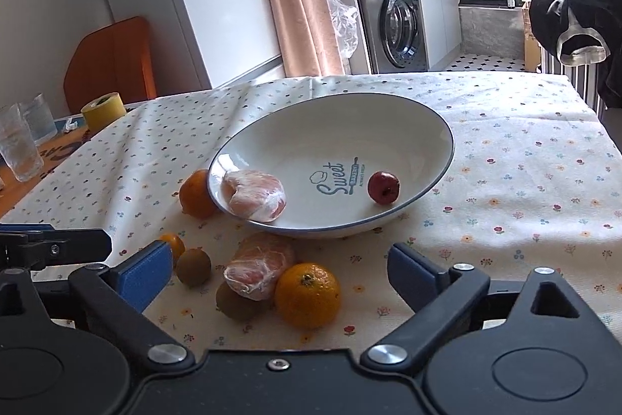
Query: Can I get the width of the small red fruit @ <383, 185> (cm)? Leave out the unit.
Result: 2.4
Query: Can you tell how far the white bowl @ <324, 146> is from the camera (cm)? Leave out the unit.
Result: 37.0
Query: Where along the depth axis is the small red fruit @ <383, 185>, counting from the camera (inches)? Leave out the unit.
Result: 10.6
